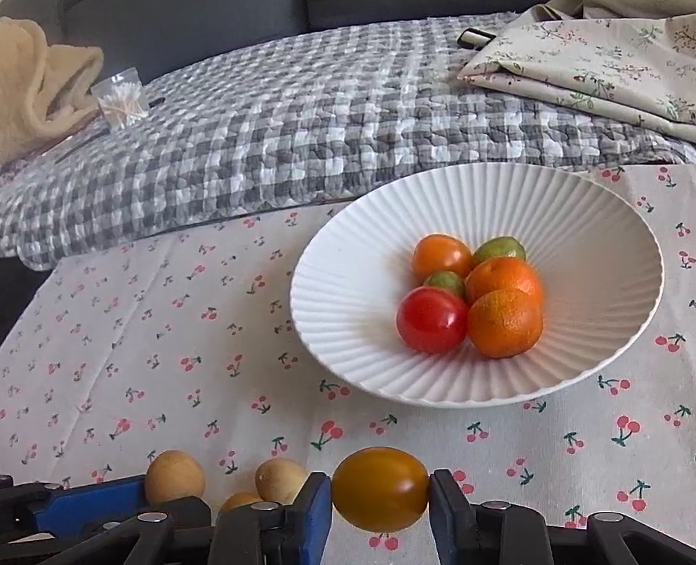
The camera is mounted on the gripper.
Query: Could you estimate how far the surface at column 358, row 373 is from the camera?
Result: approx. 24.7cm
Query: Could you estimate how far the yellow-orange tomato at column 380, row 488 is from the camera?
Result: approx. 12.7cm
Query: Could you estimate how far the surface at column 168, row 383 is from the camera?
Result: approx. 34.0cm
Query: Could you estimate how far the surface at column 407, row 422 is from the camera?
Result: approx. 26.3cm
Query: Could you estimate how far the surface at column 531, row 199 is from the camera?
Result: approx. 33.8cm
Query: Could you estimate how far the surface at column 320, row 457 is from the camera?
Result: approx. 26.0cm
